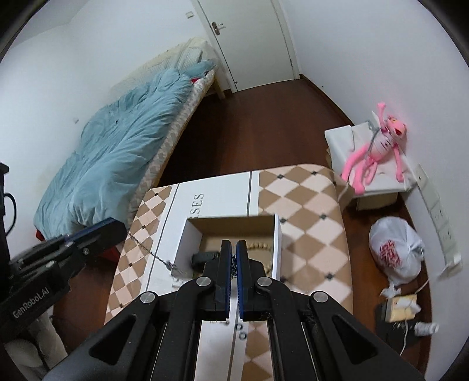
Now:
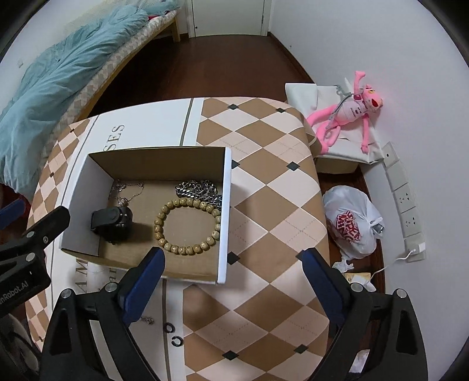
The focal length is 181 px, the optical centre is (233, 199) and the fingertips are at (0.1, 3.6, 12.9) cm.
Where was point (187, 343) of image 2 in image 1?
[249, 337]
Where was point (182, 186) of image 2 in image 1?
[249, 238]
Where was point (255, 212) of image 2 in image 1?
[297, 251]
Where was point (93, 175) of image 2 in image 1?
[191, 232]
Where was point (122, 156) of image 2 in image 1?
[210, 221]
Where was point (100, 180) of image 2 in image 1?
[195, 235]
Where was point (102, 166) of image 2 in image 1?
[196, 226]
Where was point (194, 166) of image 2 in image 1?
[256, 226]
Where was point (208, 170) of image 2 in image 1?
[265, 228]
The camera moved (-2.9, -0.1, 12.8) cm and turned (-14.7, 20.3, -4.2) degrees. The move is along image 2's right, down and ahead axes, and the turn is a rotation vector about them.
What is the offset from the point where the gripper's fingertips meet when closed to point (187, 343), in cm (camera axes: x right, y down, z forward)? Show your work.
Match in image 1: (249, 337)
Lens distortion: noticeable, but triangulation still works here
With the camera's turn undone = (249, 337) rotated by (14.7, -20.3, 4.2) degrees = (178, 276)
Shift in y = 276 − 343 = -67 px
Pixels from centre = 276 − 199 = 77 px
Depth = (focal length × move down − pixels from centre × move ahead) / shift = (181 × (-0.1) − 77 × 12.8) / (-67) = (-18.1 − 985.6) / (-67) = -1003.7 / (-67) = 15.0 cm
Right of the camera ≈ -5.1 cm
Down from the camera ≈ 16.2 cm
Offset = (right, down, depth) − fingertips = (-5.1, 16.2, 15.0) − (0.1, 3.6, 12.9) = (-5.2, 12.6, 2.1) cm
If I closed now, would that point be between the fingertips? no
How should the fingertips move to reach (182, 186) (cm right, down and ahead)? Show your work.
Match in image 1: (249, 238)
Lens distortion: small
With the camera's turn undone = (249, 238) rotated by (14.7, -20.3, 4.2) degrees = (182, 190)
Shift in y = 190 − 186 = 4 px, too small to triangulate
Depth ≈ 21.7 cm
Right of the camera ≈ -6.3 cm
Down from the camera ≈ -1.6 cm
Offset = (right, down, depth) − fingertips = (-6.3, -1.6, 21.7) − (0.1, 3.6, 12.9) = (-6.4, -5.2, 8.8) cm
If I closed now, would that point be between the fingertips? no
